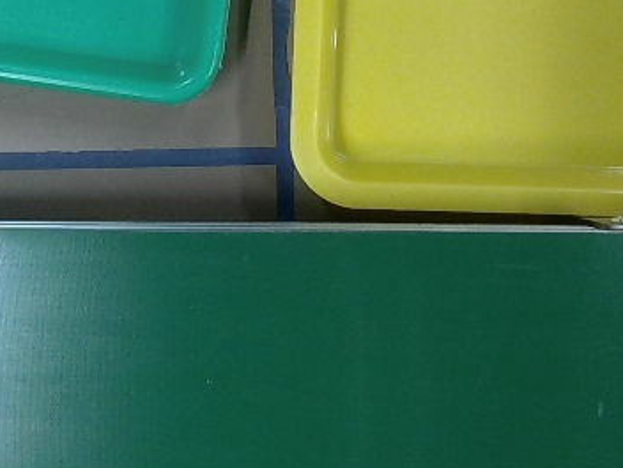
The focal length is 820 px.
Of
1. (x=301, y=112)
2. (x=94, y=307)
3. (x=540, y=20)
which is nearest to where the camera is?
(x=94, y=307)

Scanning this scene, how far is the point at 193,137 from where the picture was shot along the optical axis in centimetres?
45.4

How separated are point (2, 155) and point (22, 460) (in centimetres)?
16.6

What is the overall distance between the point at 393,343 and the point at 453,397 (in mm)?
40

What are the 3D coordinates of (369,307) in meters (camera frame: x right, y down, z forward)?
(0.027, 0.035, 0.400)

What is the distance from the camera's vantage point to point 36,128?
448 mm

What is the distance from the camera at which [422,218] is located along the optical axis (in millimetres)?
462

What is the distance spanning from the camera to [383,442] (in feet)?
1.34

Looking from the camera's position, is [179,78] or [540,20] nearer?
[179,78]

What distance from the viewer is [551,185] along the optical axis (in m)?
0.44

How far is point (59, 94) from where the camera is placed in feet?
1.46

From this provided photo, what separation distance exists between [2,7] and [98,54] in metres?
0.06

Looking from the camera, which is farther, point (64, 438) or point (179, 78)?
point (179, 78)

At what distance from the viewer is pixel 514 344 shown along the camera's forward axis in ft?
1.33

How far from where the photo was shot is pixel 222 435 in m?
0.40

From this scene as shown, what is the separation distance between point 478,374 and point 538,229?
0.08 metres

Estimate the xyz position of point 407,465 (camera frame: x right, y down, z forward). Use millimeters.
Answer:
(47, 113, 411)

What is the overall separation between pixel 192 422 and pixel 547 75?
0.872ft

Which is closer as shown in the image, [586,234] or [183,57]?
[586,234]

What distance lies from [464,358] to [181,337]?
13.7cm

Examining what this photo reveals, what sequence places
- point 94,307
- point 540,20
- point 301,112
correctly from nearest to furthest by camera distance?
1. point 94,307
2. point 301,112
3. point 540,20

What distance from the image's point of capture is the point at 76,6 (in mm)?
438

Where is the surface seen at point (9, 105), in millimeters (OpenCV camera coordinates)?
(-167, -71, 445)
